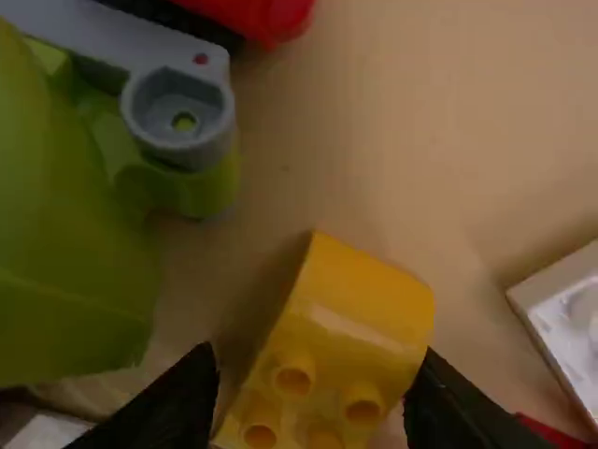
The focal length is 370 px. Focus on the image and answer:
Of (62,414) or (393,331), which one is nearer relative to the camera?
(393,331)

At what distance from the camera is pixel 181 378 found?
0.236ft

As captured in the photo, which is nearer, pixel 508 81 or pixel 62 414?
pixel 508 81

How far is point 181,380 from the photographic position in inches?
2.80

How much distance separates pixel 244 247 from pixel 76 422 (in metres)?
0.07

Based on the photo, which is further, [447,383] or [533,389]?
[533,389]

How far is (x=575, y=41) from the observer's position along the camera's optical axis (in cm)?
7.2

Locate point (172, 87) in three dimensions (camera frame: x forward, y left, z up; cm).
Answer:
(5.3, 2.0, 2.0)

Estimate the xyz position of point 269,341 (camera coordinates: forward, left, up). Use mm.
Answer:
(76, 8, -24)

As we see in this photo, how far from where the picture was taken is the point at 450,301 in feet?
0.30

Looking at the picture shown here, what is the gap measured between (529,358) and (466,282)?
0.097 ft

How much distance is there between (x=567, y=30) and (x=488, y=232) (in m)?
0.04

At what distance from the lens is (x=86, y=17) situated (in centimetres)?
5.1

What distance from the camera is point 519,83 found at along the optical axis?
75 mm

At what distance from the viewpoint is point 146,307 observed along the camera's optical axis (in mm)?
72

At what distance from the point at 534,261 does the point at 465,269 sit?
0.02m

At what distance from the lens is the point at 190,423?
0.250 feet
